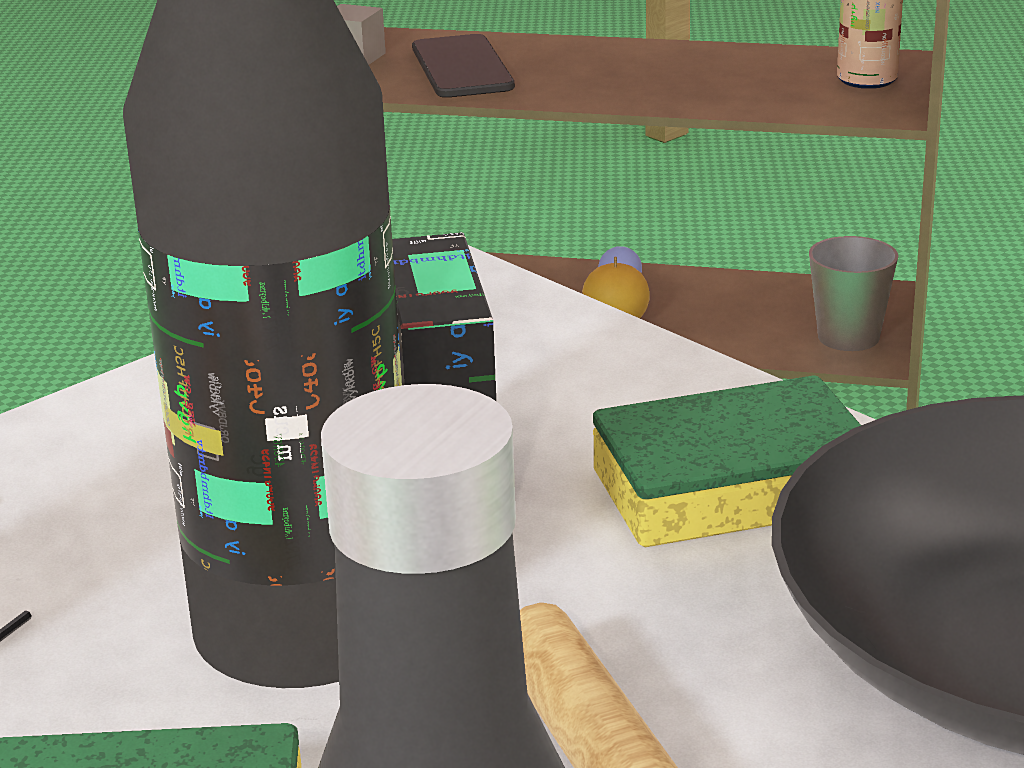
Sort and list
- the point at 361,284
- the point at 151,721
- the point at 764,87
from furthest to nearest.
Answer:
the point at 764,87 > the point at 151,721 > the point at 361,284

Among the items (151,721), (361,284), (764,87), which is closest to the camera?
(361,284)

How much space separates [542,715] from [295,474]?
0.105 metres

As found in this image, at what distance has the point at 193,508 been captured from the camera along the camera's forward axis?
0.606 meters

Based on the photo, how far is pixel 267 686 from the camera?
2.054 ft

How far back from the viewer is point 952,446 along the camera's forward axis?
68.7 centimetres

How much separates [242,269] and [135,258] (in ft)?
6.823

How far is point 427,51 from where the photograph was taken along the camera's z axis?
5.898ft

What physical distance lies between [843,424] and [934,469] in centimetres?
4.1

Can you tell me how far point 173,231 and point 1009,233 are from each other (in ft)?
7.070

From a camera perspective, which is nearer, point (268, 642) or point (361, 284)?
point (361, 284)

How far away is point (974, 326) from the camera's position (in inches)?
91.87

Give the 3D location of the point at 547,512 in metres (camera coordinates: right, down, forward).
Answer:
(0.013, 0.047, 0.714)

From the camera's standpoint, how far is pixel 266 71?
536mm

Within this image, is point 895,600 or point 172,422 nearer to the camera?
point 172,422

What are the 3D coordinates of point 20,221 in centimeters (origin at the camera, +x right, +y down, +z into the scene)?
(-68.7, -22.7, 270.9)

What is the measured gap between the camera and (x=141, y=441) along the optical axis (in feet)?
2.527

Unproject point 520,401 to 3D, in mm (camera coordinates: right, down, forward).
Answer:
(3, 7, 789)

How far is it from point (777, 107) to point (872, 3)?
119 mm

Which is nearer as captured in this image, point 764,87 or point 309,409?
point 309,409

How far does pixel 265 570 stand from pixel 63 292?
1968 mm

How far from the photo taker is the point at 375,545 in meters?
0.298

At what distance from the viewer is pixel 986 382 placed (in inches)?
86.97
